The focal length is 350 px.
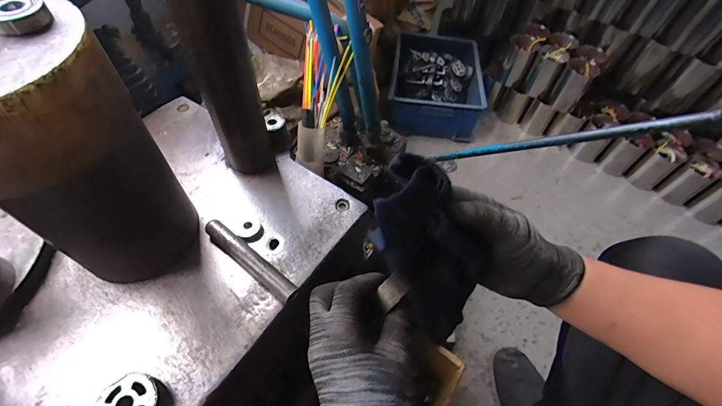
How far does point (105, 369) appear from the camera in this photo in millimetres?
342

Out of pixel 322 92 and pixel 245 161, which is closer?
pixel 245 161

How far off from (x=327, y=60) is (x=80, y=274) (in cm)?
41.7

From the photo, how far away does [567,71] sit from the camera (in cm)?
100.1

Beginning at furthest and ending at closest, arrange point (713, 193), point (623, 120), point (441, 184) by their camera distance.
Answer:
1. point (623, 120)
2. point (713, 193)
3. point (441, 184)

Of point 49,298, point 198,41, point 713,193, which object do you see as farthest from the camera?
point 713,193

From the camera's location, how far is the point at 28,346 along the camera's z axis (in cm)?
35.0

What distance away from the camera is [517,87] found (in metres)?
1.126

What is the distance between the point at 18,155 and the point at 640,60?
1418mm

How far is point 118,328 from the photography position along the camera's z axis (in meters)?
0.365

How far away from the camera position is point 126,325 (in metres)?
0.368

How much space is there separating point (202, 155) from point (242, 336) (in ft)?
0.901

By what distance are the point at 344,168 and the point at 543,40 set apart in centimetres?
84.4

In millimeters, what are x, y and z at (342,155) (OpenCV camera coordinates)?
(-33, -86, 629)

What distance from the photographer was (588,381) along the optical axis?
1.509ft

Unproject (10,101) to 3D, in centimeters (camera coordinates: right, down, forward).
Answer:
(-20.1, -5.8, 19.9)

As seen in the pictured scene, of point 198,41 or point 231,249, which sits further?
point 231,249

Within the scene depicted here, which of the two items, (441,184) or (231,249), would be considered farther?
(231,249)

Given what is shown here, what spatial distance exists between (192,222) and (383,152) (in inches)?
13.55

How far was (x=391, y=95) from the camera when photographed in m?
1.075

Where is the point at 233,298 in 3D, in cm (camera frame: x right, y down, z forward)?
(-14.3, 10.7, 39.0)

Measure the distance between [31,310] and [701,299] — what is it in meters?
0.656

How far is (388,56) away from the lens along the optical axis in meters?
1.327
